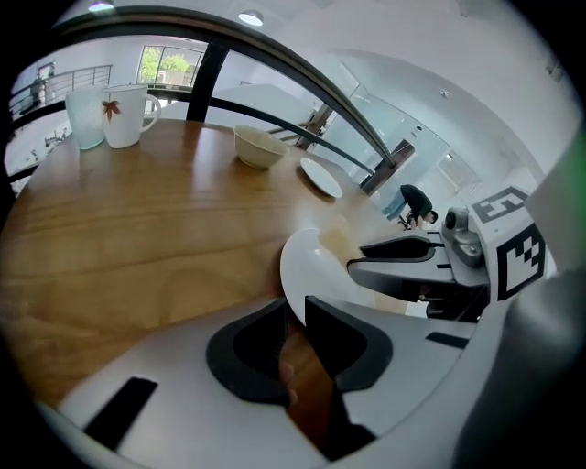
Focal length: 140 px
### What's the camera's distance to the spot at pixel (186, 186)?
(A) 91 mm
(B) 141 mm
(B)

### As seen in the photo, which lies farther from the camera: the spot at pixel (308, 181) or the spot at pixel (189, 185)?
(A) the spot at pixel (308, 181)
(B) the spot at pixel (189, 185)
(A)

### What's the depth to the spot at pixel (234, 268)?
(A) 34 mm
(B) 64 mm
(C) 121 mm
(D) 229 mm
(C)

